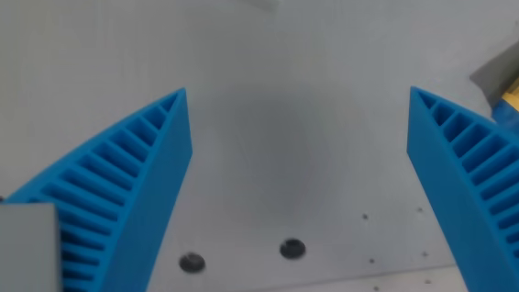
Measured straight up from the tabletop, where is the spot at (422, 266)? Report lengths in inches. Approximately 0.0 in.
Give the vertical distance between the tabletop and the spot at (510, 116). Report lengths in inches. Approximately 1.0 in.
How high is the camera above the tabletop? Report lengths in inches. Approximately 11.9 in.
